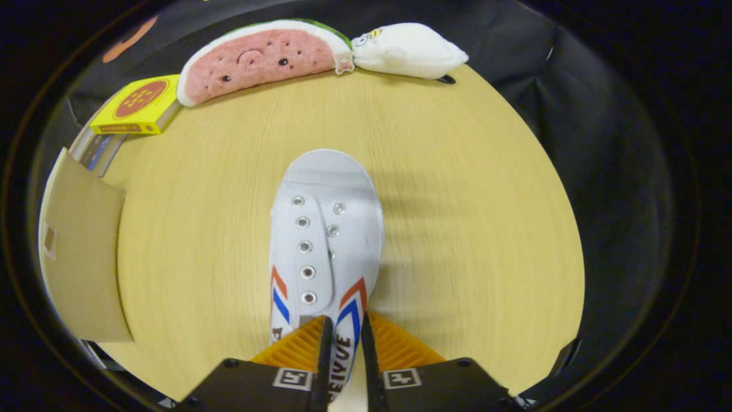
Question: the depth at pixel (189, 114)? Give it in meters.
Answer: 0.256

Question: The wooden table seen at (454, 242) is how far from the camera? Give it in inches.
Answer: 7.6

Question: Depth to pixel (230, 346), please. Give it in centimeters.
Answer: 12.0

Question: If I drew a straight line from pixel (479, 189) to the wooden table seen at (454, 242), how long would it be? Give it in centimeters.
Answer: 8.4

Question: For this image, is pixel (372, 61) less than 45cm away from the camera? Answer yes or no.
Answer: yes

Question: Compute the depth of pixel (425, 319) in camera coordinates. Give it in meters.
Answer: 0.156

